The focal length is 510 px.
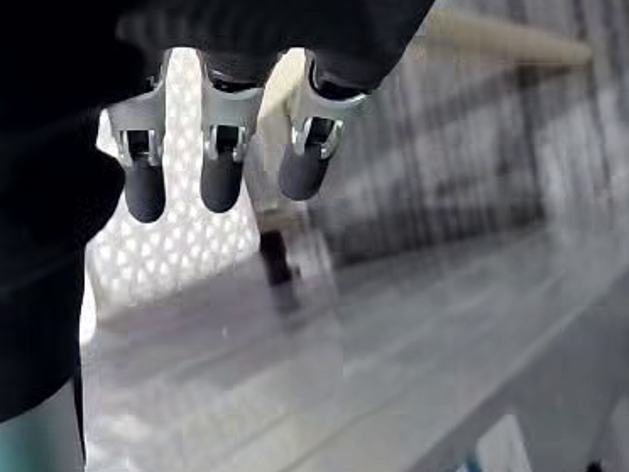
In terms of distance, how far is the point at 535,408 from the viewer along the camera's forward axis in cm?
20.8

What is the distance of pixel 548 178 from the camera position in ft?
2.08

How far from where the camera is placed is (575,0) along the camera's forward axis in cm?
59.4

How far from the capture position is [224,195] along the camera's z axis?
0.20m

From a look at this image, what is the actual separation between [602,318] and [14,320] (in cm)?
28.4

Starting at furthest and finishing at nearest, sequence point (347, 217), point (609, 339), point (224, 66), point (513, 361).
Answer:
1. point (347, 217)
2. point (609, 339)
3. point (513, 361)
4. point (224, 66)

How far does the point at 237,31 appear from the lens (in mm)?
71

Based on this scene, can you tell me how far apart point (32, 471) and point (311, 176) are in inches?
6.00

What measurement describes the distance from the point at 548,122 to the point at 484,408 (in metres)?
0.51

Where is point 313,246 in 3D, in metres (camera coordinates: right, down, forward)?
(-0.004, 0.018, 0.843)

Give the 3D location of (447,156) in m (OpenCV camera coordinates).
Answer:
(0.160, -0.096, 0.694)

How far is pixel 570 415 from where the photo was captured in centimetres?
22.8

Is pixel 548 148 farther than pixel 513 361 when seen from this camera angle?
Yes

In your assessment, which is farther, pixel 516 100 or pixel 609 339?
pixel 516 100

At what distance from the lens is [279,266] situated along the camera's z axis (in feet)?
2.80

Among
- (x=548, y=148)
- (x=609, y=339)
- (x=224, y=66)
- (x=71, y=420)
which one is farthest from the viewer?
(x=548, y=148)

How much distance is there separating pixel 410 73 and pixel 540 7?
150 mm

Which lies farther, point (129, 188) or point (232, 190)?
point (232, 190)

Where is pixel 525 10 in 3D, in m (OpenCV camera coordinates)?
(0.216, -0.234, 0.621)

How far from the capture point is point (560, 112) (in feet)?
2.03

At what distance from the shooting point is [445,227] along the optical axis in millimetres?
710

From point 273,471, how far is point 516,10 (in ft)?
1.96

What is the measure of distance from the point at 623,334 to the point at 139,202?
0.26m
